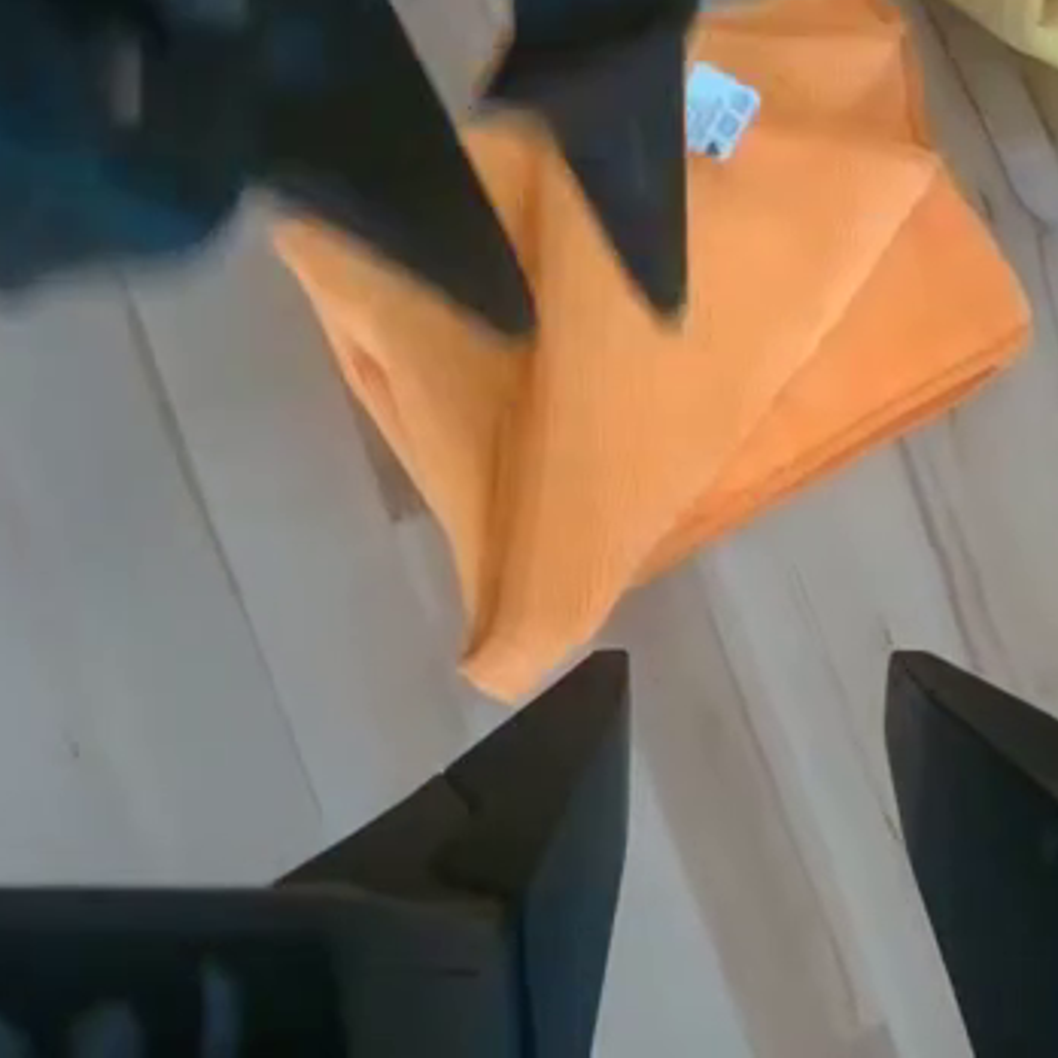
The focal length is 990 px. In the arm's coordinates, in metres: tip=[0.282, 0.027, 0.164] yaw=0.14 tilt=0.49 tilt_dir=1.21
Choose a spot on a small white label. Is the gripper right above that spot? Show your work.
Small white label: at (719, 107)
Where the gripper would land: (557, 623)
Gap right in the picture ≈ 0.041 m
Gap up in the picture ≈ 0.143 m
Picture right, in the arm's axes = (cos(yaw), sin(yaw)) = (cos(0.14), sin(0.14)) = (0.990, 0.140)
Picture up, in the arm's axes = (-sin(yaw), cos(yaw)) = (-0.140, 0.990)
Move = gap right × picture right + gap up × picture up = 0.041 × (0.990, 0.140) + 0.143 × (-0.140, 0.990) = (0.021, 0.147) m
New position = tip + move = (0.282, 0.027) + (0.021, 0.147) = (0.303, 0.174) m
Length of the move = √(0.021² + 0.147²) = 0.148 m
Lined up (within 0.02 m)? 0.148 ≥ 0.02, so no
